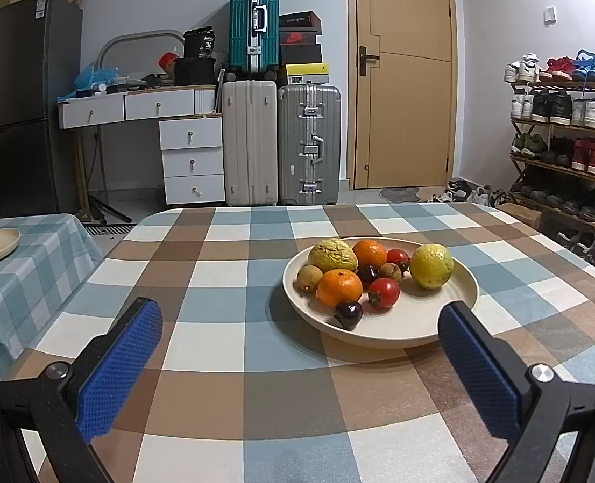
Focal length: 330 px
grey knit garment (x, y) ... Not in frame
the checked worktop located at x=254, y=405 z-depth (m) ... 0.2
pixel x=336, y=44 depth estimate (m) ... 2.0
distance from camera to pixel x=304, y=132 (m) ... 1.7
